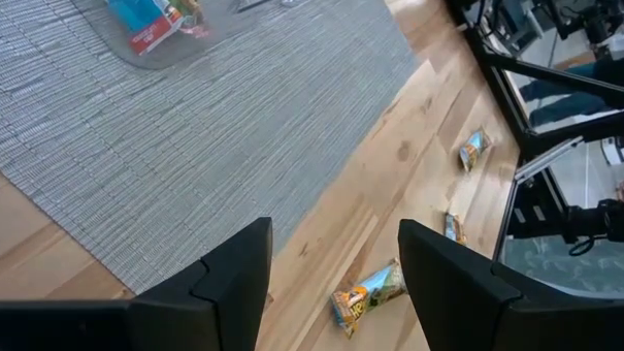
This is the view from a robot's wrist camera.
what is distance of pixel (115, 99) to the camera
Reply in plain English.
Answer:
Close to 22.3 cm.
Guess how far pixel (332, 137) is from the lens. Reply in plain English.
Answer:
Around 35.5 cm.
Where along the depth axis is pixel (396, 219), counting from the camera? Reply in plain English.
Answer:
The camera is 39.5 cm from pixel (396, 219).
